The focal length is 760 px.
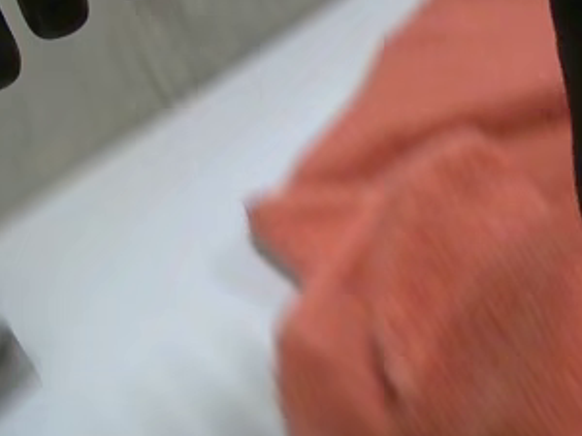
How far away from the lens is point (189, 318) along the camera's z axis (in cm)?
41.1

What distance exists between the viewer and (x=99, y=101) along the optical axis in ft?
2.320

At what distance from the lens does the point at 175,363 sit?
38.3 cm

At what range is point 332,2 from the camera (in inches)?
31.39

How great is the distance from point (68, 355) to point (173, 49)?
0.382m

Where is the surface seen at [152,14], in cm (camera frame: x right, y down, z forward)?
(-13.1, -19.2, 71.1)

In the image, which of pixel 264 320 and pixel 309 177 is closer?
pixel 264 320

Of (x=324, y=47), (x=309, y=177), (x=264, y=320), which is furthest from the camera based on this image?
(x=324, y=47)

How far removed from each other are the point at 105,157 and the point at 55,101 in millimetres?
69

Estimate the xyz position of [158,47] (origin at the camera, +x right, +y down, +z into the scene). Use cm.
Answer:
(-12.7, -16.3, 72.2)

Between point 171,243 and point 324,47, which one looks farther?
point 324,47

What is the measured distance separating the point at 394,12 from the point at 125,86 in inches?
10.17

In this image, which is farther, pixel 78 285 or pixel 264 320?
pixel 78 285

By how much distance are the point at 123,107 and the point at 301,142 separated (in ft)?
0.841

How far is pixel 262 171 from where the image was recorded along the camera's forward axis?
1.713 feet

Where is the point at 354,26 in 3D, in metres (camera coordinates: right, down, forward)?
(0.057, -0.176, 0.697)

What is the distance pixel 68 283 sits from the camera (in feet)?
1.687

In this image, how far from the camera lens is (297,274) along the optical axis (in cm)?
39.6

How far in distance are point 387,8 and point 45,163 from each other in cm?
34.6

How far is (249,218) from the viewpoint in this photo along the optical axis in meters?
0.461

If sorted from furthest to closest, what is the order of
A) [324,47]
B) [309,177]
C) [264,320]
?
[324,47], [309,177], [264,320]

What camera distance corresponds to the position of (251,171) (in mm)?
530

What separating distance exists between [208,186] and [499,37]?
0.736 feet
